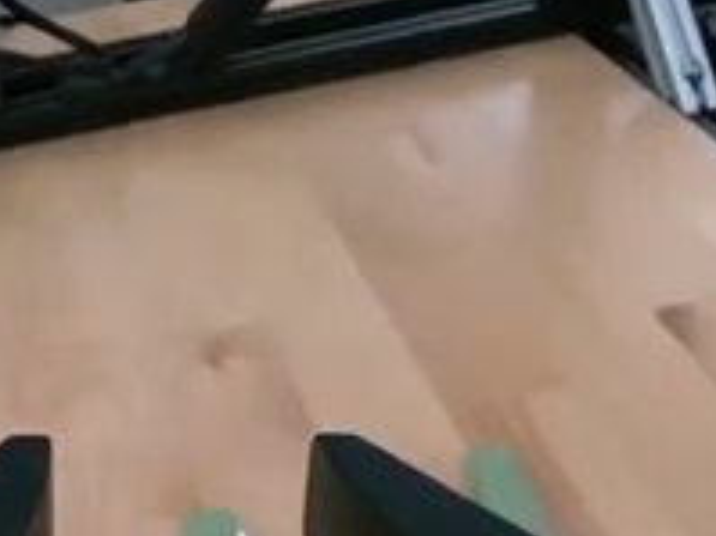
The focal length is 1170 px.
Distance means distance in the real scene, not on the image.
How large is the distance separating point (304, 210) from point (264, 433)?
0.505 feet

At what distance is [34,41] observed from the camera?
70.9 cm

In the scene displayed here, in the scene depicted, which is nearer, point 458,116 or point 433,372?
point 433,372

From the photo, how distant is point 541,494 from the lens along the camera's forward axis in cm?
40.2

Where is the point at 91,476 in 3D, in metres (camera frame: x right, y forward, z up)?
(-0.095, 0.410, -0.075)

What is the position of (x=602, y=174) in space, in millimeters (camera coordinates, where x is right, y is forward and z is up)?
(107, 571, 42)

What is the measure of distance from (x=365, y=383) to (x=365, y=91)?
24.5cm

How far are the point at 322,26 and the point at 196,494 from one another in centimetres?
36.2

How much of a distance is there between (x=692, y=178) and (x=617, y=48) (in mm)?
136

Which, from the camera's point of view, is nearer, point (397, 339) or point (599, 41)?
point (397, 339)

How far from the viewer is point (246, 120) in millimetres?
633

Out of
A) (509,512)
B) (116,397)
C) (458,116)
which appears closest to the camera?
(509,512)

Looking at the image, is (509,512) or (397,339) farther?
(397,339)

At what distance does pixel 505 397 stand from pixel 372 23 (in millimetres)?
320

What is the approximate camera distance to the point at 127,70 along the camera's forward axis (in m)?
0.640

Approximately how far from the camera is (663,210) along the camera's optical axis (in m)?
0.542

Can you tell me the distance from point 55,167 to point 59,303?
12.8 cm

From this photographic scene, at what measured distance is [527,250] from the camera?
520 mm

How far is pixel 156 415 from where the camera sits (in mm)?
438

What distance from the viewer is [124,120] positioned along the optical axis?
0.640 meters

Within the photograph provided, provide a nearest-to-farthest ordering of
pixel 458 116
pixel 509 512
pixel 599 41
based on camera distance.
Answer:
pixel 509 512 → pixel 458 116 → pixel 599 41

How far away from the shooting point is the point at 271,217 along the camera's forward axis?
0.552 metres

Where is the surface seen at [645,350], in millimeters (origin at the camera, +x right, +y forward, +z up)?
(102, 463, -31)
